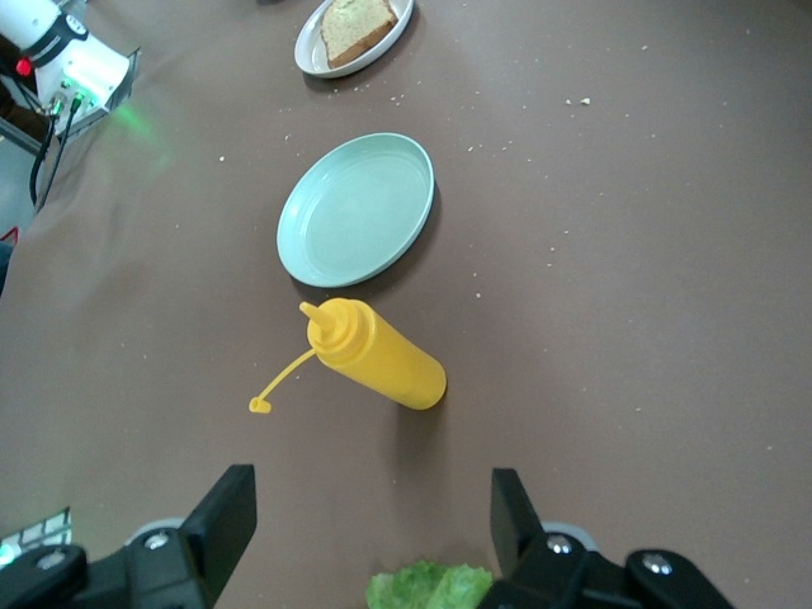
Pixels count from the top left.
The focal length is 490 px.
Left or right: where is the plate at (359, 206) relative to the jaws?
Answer: Left
Please report the left/right offset of the bottle at (353, 341) from the gripper.
Answer: 2.3 cm to the left
How far ahead of your fingertips is the plate at (359, 206), counting only the way the gripper faces?
Answer: 41.8 cm
In the hand cam, gripper up or down to aim squarely at the plate at (359, 206)?
Answer: Up
